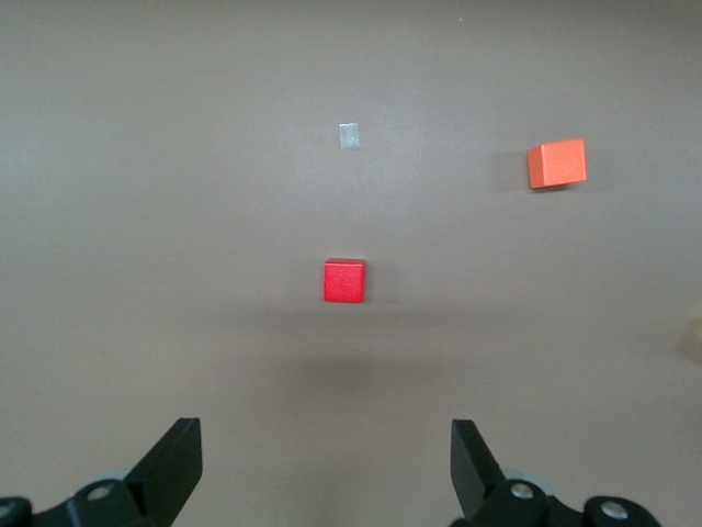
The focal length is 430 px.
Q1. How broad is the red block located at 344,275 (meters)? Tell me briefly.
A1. Best guess: 0.049 m.

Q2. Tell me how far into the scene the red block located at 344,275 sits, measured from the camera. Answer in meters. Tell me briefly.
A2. 0.523 m from the camera.

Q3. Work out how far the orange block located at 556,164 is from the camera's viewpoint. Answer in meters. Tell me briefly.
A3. The orange block located at 556,164 sits about 0.498 m away.

